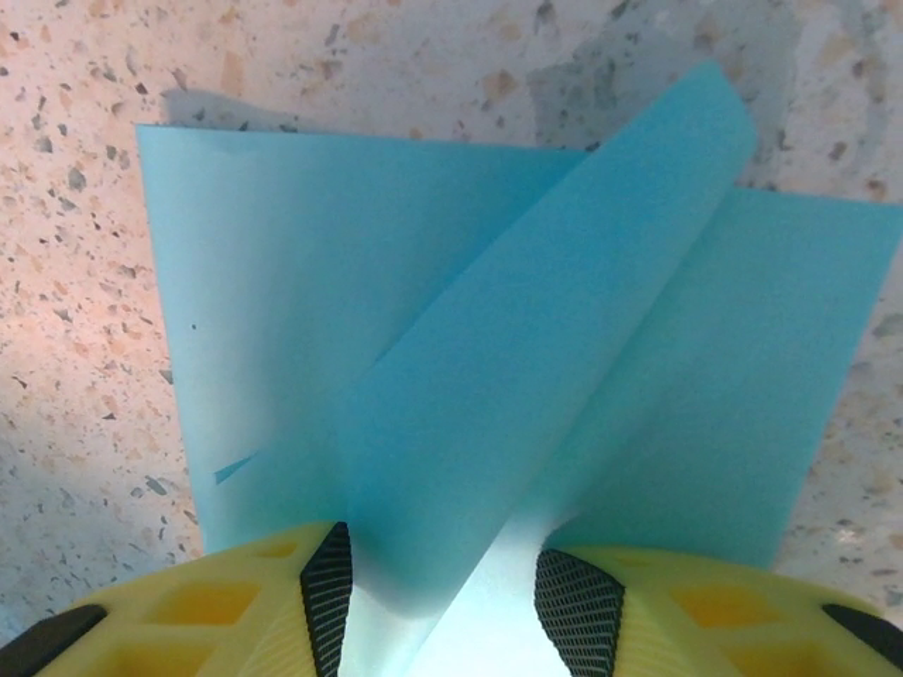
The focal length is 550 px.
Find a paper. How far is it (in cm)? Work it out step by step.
Position in the image: (438, 344)
Endpoints: (179, 410), (856, 336)
Size in pixels = sqrt((856 - 179)^2 + (410 - 336)^2) = 681 px
Physical size: about 10.3 cm
Depth = focal length * physical size / size in pixels = 550 * 10.3 / 681 = 8.3 cm
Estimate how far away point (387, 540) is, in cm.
9.2
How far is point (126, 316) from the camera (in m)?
0.095
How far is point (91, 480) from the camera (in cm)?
11.4
